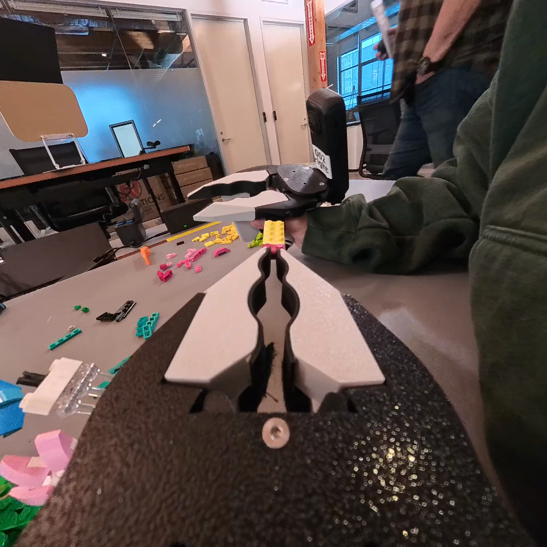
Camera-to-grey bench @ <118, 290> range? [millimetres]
358

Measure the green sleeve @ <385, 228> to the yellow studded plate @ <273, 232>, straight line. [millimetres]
165

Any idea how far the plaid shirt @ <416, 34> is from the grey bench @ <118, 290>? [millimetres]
1149

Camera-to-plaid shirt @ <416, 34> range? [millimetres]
754

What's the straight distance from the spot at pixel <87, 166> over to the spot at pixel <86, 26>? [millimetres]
2795

